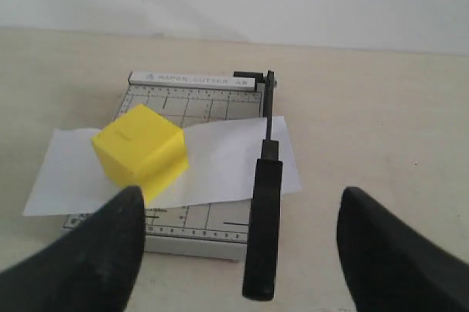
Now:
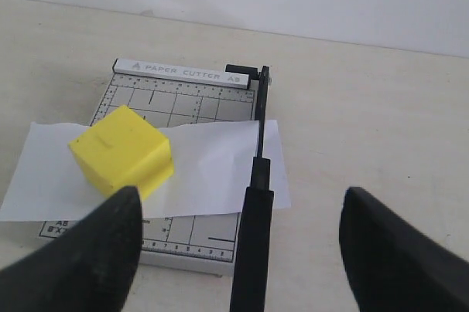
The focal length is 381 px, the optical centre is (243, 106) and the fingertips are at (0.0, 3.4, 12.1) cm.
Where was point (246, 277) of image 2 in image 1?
[257, 242]
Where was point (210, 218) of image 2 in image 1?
[224, 205]
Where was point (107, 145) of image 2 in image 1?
[127, 138]
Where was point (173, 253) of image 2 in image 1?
[191, 238]
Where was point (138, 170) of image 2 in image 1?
[156, 158]
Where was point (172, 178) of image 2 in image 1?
[187, 171]
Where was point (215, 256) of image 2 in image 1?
[230, 239]
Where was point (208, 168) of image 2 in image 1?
[220, 161]
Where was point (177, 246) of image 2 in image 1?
[194, 231]
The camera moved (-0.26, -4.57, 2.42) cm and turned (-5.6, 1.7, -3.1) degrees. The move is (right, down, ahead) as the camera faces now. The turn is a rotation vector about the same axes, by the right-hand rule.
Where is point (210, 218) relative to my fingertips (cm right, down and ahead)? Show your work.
In image 1: (224, 205)
Lens distortion: small
With the camera's turn undone = (224, 205) rotated by (5.6, -1.7, 3.1) degrees = (209, 165)
Shift in y = 165 - 218 = -53 px
Pixels from centre = 165 - 106 = 59 px
Depth = (focal length × move down - pixels from centre × move ahead) / shift = (381 × (-4.57) - 59 × 2.42) / (-53) = (-1741.17 - 142.78) / (-53) = -1883.95 / (-53) = 35.5 cm
Right of the camera = (x - centre x) × depth / focal length = (210 - 243) × 35.5 / 381 = -3.1 cm
Down from the camera = (y - centre y) × depth / focal length = (218 - 106) × 35.5 / 381 = 10.4 cm
Offset = (right, down, depth) - fingertips = (-3.1, 10.4, 35.5) - (0.0, 3.4, 12.1) = (-3.1, 7.0, 23.4) cm
Between the fingers? no
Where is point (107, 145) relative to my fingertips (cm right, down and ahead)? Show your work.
In image 1: (127, 138)
Lens distortion: small
With the camera's turn undone = (127, 138) rotated by (5.6, -1.7, 3.1) degrees = (114, 94)
Shift in y = 94 - 145 = -51 px
Pixels from centre = 94 - 106 = -12 px
Depth = (focal length × move down - pixels from centre × move ahead) / shift = (381 × (-4.57) - (-12) × 2.42) / (-51) = (-1741.17 - (-29.04)) / (-51) = -1712.13 / (-51) = 33.6 cm
Right of the camera ≈ -11.8 cm
Down from the camera ≈ 3.4 cm
Offset = (right, down, depth) - fingertips = (-11.8, 3.4, 33.6) - (0.0, 3.4, 12.1) = (-11.8, 0.0, 21.5) cm
Between the fingers? no
